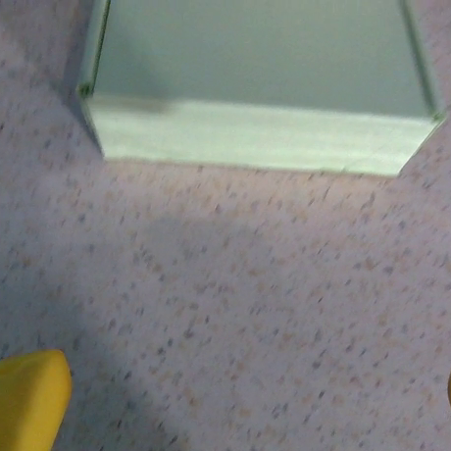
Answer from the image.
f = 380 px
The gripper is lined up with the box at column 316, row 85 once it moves 0.9 inches right and 2.2 inches up.
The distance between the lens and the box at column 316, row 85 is 6.4 inches.
